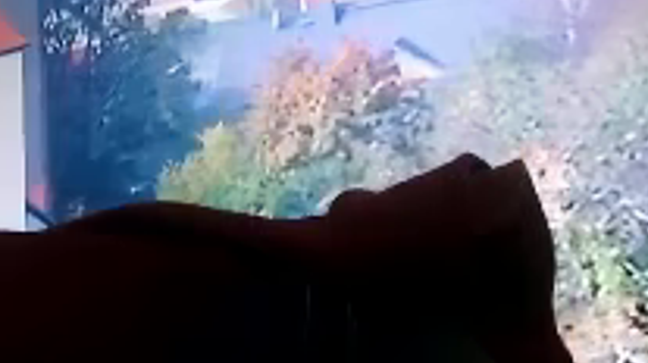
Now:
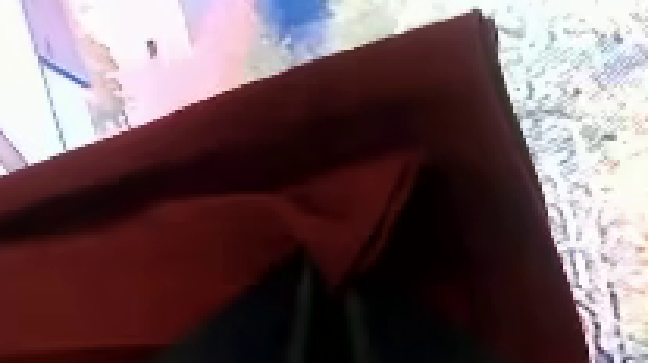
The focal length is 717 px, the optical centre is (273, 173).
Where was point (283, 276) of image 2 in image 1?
on the gripper
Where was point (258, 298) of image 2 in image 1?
on the gripper
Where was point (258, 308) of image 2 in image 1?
on the gripper
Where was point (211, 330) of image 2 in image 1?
on the gripper
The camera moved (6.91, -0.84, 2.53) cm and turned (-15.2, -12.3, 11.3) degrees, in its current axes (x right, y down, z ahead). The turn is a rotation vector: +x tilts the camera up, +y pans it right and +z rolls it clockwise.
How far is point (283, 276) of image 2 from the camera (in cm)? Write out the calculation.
Match in image 1: it moves with the camera, so can't triangulate
Depth ≈ 15.3 cm
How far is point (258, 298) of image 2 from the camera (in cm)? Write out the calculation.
Match in image 1: it moves with the camera, so can't triangulate
Depth ≈ 13.9 cm
